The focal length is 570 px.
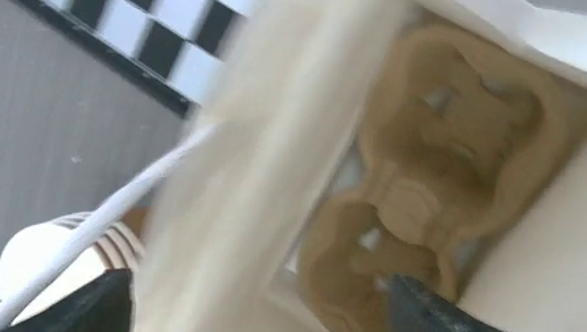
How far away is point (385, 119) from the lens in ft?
1.118

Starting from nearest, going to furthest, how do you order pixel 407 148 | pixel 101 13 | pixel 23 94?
1. pixel 407 148
2. pixel 101 13
3. pixel 23 94

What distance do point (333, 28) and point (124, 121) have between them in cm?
30.1

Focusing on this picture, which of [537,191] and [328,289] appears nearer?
[537,191]

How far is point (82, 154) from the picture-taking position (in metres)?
0.482

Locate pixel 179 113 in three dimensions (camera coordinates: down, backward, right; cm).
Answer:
(-3.9, -43.1, -8.6)

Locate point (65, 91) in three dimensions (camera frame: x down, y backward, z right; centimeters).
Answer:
(-6.2, -47.9, -19.3)

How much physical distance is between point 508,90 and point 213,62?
0.201 meters

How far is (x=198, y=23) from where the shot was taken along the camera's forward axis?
0.415 m

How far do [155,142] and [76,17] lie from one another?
0.113 meters

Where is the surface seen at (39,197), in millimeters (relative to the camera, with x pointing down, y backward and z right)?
(28, -504, -230)

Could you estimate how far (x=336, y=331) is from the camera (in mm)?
381

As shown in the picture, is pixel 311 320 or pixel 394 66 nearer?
pixel 394 66

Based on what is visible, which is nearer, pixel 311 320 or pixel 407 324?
pixel 407 324

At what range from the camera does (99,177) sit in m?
0.482

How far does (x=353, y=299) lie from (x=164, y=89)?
0.208 meters

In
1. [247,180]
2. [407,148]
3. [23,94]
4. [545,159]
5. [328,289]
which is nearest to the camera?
[247,180]

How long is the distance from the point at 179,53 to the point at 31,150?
0.593 ft

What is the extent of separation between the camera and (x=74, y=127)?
48.1 cm

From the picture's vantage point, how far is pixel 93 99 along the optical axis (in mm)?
472

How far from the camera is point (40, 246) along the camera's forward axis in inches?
13.62

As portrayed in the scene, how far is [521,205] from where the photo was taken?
305 mm

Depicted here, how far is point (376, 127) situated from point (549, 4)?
0.134m
